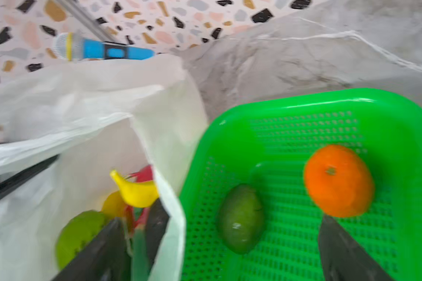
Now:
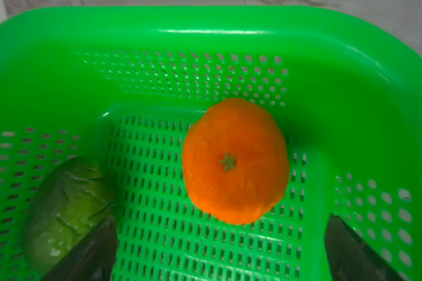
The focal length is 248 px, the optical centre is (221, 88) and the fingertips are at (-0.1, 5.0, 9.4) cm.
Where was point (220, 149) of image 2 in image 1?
[325, 165]
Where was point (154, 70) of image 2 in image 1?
[287, 131]
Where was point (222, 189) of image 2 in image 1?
[329, 186]
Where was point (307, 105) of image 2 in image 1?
[377, 148]
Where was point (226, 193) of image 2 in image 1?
[331, 187]
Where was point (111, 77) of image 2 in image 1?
[262, 140]
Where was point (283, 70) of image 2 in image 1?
[355, 120]
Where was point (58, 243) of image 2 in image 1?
[238, 221]
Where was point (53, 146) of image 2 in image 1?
[231, 180]
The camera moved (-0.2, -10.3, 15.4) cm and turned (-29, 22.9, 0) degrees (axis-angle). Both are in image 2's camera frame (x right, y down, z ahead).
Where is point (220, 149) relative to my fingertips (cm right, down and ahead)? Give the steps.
Same point in image 1: (325, 165)
Lens distortion: small
Corrected for the turn = (325, 165) rotated by (29, -22.9, 0) degrees = (217, 34)
Shift in y = 34 - 149 = -115 px
Pixels from centre = 34 - 88 = -54 px
Depth = (focal length * move down - pixels from centre * move ahead) / shift = (248 * (-10.3) - (-54) * 15.4) / (-115) = (-2554.4 - (-831.6)) / (-115) = -1722.8 / (-115) = 15.0 cm
Right of the camera: about -0.1 cm
Down from the camera: about 3.5 cm
Offset = (right, down, depth) - fingertips = (-0.1, 3.5, 15.0) - (-0.1, 5.0, 9.4) = (0.0, -1.5, 5.6) cm
Between the fingers? no
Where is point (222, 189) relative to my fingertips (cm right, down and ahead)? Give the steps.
Same point in image 1: (329, 186)
Lens distortion: small
Corrected for the turn = (329, 186) rotated by (29, -22.9, 0) degrees = (219, 52)
Shift in y = 52 - 189 = -137 px
Pixels from centre = 52 - 88 = -36 px
Depth = (focal length * move down - pixels from centre * move ahead) / shift = (248 * (-10.3) - (-36) * 15.4) / (-137) = (-2554.4 - (-554.4)) / (-137) = -2000 / (-137) = 14.6 cm
Right of the camera: about 0.1 cm
Down from the camera: about 5.6 cm
Offset = (right, down, depth) - fingertips = (0.1, 5.6, 14.6) - (-0.1, 5.0, 9.4) = (0.2, 0.6, 5.2) cm
Between the fingers? no
